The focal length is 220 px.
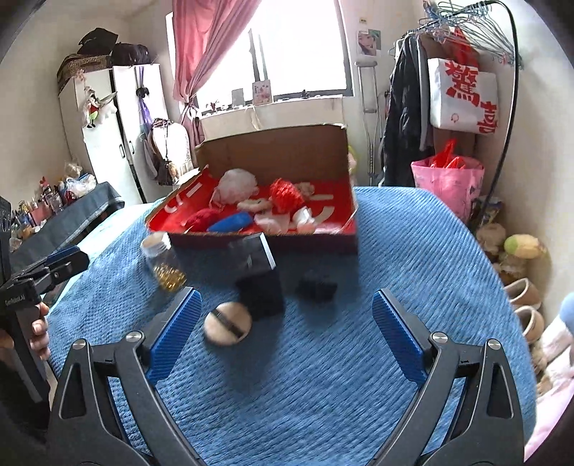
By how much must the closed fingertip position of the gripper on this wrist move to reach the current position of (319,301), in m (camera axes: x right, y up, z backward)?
(0.038, -0.046, -0.112)

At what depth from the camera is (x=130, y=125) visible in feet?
4.668

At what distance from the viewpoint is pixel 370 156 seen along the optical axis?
68.88 inches

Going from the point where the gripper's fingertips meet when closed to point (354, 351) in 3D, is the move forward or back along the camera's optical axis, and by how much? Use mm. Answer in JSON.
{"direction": "forward", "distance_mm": 52}

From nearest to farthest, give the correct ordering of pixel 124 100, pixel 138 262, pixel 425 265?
1. pixel 425 265
2. pixel 138 262
3. pixel 124 100

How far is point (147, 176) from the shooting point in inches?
67.91

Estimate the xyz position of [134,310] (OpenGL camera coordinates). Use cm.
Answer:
(-21.9, -11.9, -25.1)

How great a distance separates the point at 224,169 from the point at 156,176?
5.263 ft

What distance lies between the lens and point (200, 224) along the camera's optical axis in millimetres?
386

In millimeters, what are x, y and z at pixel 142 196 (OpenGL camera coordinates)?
(-1297, 292, -1701)

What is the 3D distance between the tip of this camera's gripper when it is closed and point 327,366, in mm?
107

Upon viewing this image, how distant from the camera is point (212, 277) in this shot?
0.976ft

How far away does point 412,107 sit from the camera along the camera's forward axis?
79.8 centimetres

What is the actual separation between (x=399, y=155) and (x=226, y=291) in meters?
1.069

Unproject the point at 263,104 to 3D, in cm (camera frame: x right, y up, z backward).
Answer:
(-19.5, 112.3, -177.5)

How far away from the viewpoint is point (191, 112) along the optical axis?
1.937m

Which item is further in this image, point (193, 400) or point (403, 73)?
point (403, 73)

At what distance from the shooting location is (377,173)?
179.9 cm

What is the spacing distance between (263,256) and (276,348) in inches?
3.78

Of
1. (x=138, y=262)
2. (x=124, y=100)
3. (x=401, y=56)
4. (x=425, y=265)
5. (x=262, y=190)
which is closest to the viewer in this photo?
(x=425, y=265)

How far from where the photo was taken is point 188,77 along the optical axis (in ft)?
5.533

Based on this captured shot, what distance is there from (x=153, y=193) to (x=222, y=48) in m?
1.522

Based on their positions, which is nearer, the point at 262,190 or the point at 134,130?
the point at 262,190

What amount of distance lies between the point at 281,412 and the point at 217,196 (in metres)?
0.416

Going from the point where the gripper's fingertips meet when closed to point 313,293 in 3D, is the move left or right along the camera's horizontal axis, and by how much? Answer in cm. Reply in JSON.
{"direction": "right", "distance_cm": 3.0}

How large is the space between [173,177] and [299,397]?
1933 mm
